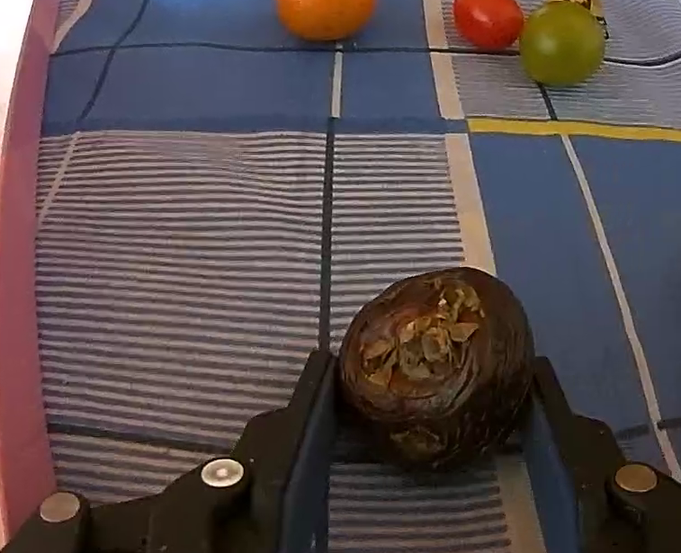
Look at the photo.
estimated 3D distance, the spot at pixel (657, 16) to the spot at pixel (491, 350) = 21.3 cm
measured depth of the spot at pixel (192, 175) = 16.4 cm
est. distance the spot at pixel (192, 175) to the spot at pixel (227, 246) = 3.1 cm
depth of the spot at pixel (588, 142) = 16.9 cm
